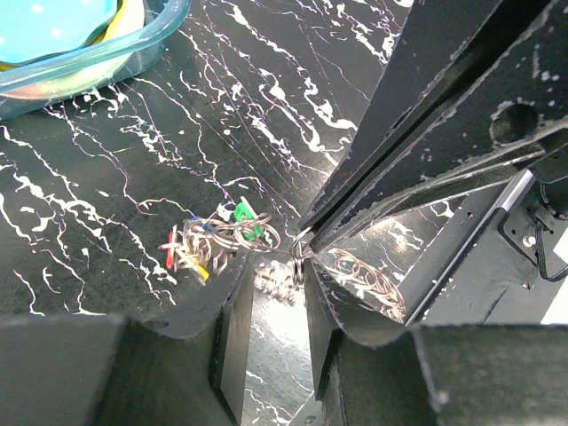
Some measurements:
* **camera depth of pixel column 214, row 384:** 0.063 meters
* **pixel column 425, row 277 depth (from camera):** 0.401 meters
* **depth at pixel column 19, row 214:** 0.325 meters
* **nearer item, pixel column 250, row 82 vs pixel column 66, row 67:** pixel column 66, row 67
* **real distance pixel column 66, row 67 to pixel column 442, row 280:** 0.432 meters
